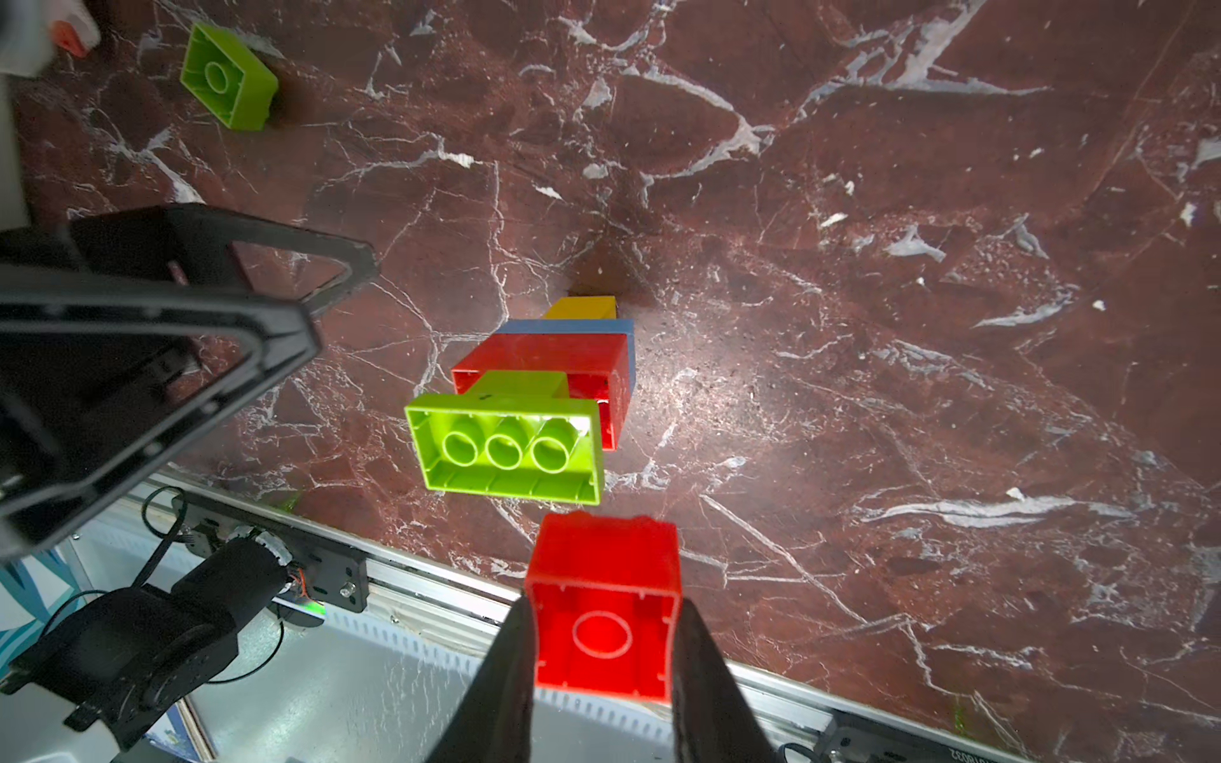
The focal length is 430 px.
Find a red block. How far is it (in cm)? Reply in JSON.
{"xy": [604, 581], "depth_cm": 8.7}
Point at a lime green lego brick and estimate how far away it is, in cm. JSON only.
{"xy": [226, 77], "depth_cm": 23.1}
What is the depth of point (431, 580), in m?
0.383
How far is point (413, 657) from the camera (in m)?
0.429
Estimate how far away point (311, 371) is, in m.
0.317
